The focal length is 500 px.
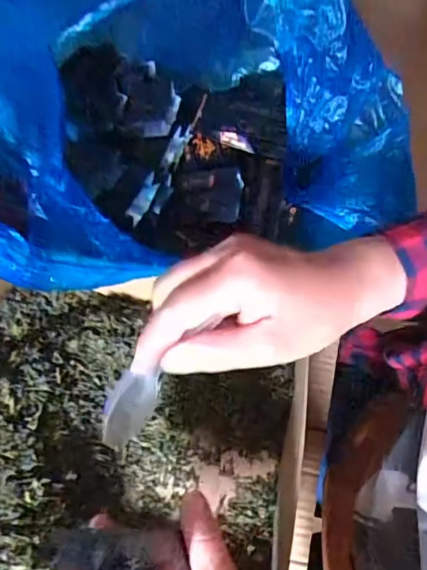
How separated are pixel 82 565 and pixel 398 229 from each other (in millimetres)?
310

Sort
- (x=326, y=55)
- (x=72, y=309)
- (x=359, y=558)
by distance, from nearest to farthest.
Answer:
(x=359, y=558) < (x=326, y=55) < (x=72, y=309)

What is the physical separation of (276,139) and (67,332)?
0.296 metres

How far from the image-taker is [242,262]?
0.266 m

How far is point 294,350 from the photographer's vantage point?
0.278 m

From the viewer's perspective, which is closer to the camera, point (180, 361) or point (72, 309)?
point (180, 361)

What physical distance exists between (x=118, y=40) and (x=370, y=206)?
0.304m

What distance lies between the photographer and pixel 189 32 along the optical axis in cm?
50.8

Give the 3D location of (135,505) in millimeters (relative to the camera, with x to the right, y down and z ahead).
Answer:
(-64, 185, 411)

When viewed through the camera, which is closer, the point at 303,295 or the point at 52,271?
the point at 303,295

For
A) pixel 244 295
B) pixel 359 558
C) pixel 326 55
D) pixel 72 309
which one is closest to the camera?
pixel 244 295

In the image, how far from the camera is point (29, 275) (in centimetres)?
37.1

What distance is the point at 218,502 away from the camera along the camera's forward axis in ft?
1.336

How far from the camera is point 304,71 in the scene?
17.22 inches

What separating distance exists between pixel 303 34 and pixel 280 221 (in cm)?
17.3

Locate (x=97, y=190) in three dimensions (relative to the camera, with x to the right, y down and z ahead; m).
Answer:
(-0.107, -0.086, 0.514)

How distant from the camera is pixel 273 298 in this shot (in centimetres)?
26.7

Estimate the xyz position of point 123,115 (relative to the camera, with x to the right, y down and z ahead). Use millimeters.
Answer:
(-87, -165, 544)

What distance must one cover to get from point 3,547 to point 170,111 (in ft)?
1.419

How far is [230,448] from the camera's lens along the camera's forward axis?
431 millimetres

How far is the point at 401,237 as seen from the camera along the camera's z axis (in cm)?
30.9

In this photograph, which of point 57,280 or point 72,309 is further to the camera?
point 72,309

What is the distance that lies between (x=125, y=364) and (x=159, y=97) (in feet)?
0.979
